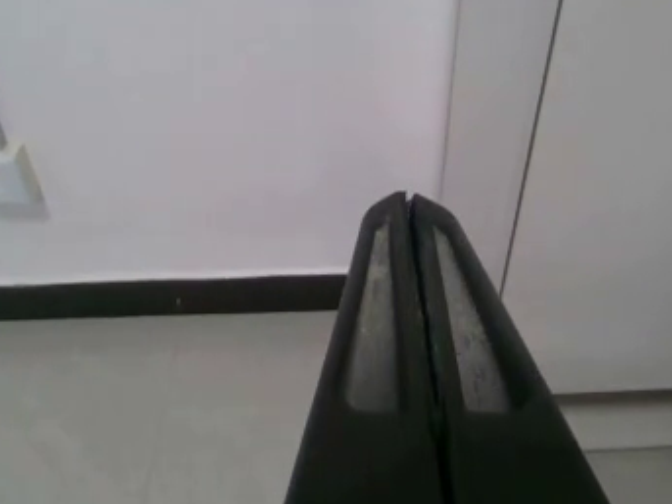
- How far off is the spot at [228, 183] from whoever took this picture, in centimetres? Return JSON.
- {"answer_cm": 73.9}
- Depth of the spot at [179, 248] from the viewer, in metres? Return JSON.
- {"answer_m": 0.794}
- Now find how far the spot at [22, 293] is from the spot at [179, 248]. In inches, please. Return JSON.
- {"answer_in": 8.5}
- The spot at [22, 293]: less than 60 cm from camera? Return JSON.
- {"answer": false}
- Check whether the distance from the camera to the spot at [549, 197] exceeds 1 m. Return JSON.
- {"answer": false}
